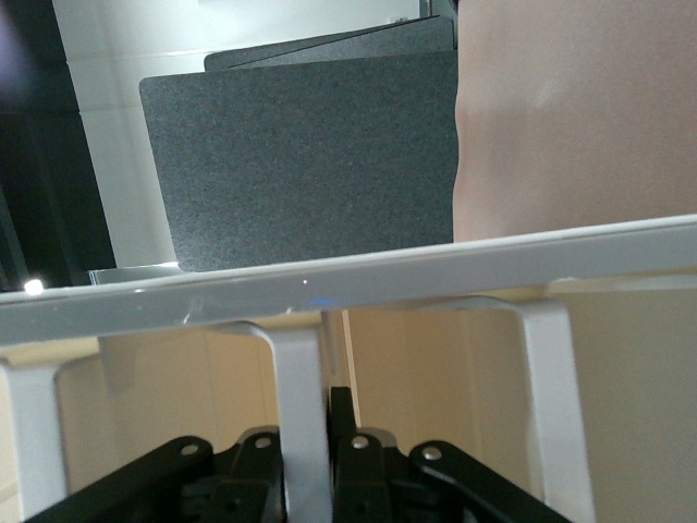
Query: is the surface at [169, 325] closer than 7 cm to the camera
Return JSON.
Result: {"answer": false}
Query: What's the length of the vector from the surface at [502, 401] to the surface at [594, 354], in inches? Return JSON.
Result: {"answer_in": 3.0}
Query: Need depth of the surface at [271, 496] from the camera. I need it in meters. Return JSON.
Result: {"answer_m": 0.089}
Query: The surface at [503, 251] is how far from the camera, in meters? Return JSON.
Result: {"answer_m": 0.103}
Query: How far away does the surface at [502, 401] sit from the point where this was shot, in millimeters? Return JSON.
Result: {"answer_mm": 150}
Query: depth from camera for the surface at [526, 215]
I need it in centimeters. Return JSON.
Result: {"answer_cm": 32.9}
